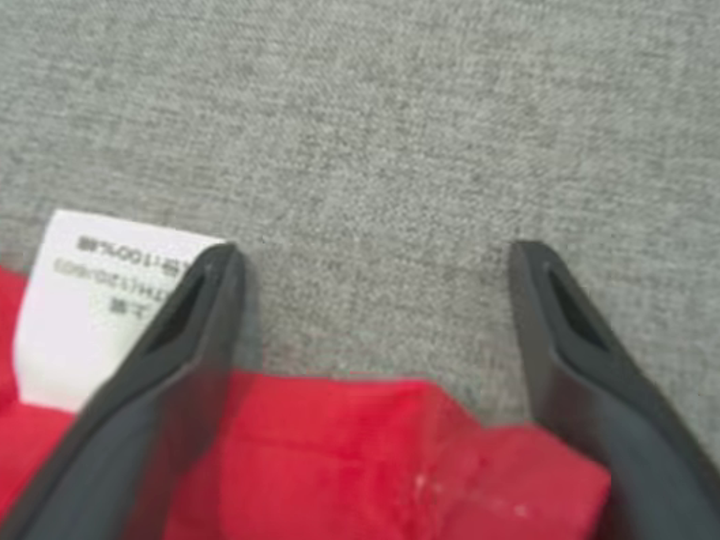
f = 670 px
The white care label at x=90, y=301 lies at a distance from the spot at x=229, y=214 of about 24 mm.
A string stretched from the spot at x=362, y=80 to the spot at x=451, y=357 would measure 46 mm.
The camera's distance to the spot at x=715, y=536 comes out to 64 mm.
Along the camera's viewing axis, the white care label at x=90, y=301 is 100 mm out.
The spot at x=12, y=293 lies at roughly 104 mm from the camera.
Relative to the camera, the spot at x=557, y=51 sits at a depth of 103 mm.
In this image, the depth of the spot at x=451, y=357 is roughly 93 mm.
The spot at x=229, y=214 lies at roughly 102 mm from the camera.
